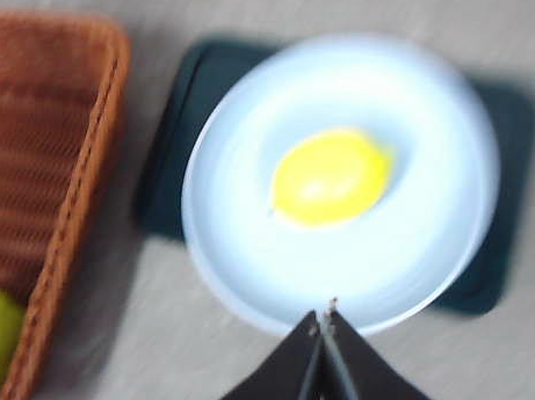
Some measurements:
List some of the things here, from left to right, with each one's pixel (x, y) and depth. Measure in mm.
yellow lemon: [337, 174], 302 mm
light blue bowl: [383, 266], 335 mm

